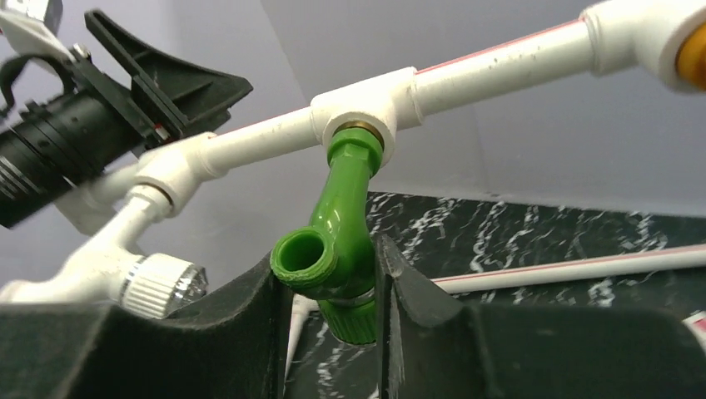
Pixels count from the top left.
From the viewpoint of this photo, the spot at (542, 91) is 54cm away.
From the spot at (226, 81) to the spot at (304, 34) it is 49cm.
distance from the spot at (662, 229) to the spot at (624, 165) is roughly 11cm
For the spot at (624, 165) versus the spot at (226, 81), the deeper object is the spot at (624, 165).
